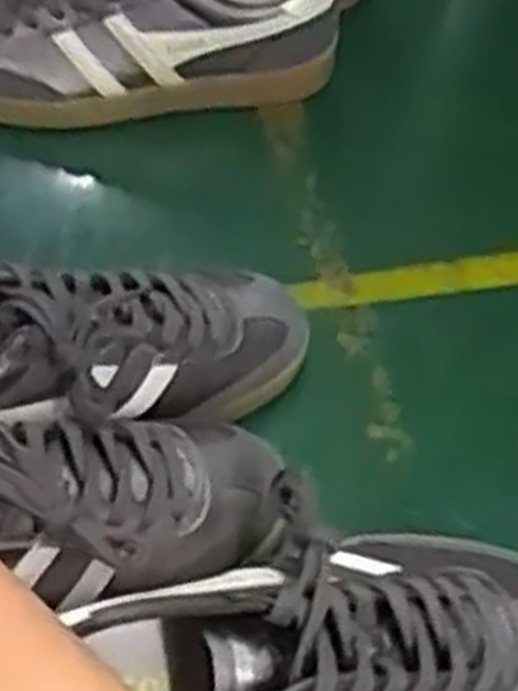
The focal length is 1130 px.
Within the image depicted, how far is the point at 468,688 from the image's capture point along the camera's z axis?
46.5 centimetres

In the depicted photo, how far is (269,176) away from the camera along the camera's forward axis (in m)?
0.741

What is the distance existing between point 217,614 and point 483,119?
620mm

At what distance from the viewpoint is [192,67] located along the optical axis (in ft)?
2.294

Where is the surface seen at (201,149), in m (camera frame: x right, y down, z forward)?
(-0.040, -0.133, 0.768)

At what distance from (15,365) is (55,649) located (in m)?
0.261

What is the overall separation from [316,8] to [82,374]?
0.321 meters

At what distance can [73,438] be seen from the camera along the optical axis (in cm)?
50.3

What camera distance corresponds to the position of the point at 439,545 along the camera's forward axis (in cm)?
52.6

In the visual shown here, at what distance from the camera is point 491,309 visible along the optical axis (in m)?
0.672

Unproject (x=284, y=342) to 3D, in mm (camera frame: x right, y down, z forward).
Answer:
(13, -1, 600)

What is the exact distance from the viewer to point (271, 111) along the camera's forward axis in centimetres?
76.8

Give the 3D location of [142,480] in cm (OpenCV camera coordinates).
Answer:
(-5.4, 6.2, 51.3)

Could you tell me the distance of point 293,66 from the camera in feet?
2.354

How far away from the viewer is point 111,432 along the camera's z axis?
0.516 meters

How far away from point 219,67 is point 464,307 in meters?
0.209
